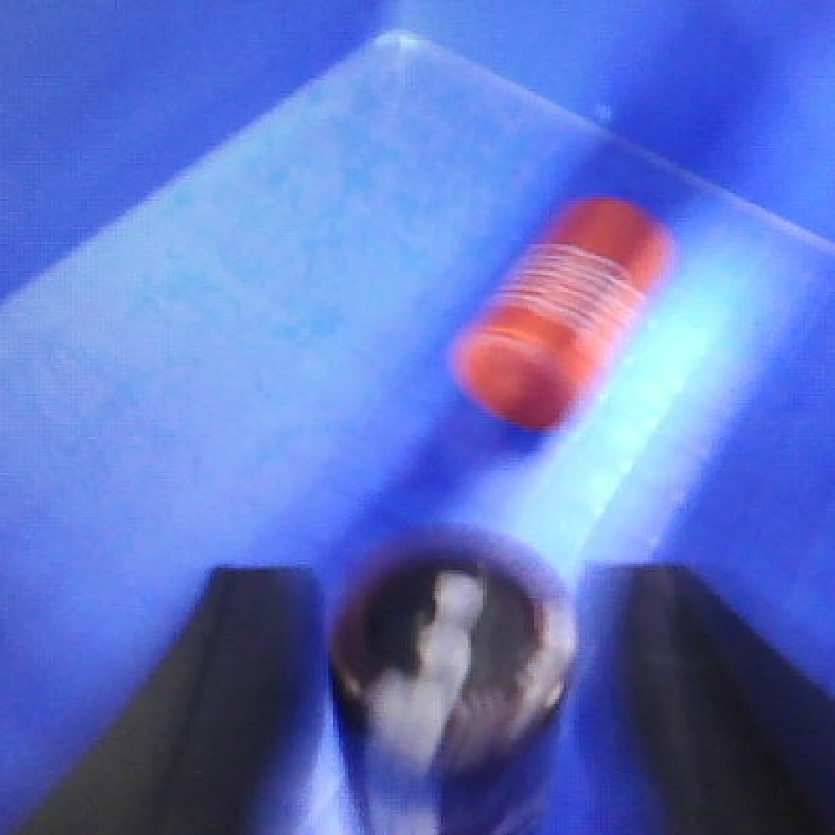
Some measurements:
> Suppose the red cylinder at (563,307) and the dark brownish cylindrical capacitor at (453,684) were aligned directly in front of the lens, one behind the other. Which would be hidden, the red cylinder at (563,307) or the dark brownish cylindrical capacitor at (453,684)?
The red cylinder.
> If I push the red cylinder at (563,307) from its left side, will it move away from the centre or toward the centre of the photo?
Away from the centre.
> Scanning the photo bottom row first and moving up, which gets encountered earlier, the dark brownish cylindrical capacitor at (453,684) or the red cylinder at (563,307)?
The dark brownish cylindrical capacitor.
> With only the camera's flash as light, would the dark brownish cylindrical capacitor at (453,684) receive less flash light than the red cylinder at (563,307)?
No.
